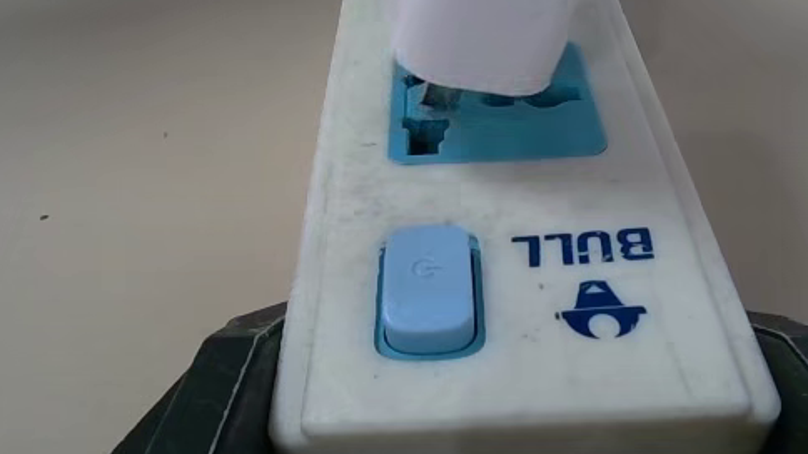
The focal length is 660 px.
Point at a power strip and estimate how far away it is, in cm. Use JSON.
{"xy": [510, 294], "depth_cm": 7.8}
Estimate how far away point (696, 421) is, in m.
0.068
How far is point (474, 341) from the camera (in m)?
0.074
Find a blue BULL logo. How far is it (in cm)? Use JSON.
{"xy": [591, 277], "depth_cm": 7.9}
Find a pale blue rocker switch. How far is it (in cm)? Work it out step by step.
Location: (424, 294)
Edge pixels: (379, 292), (479, 292)
Size in the image = 479 − 379 = 100 px
True size ≈ 1.2 cm
Depth = focal length × true size / size in the image = 660 × 1.2 / 100 = 7.9 cm
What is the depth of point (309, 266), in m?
0.083
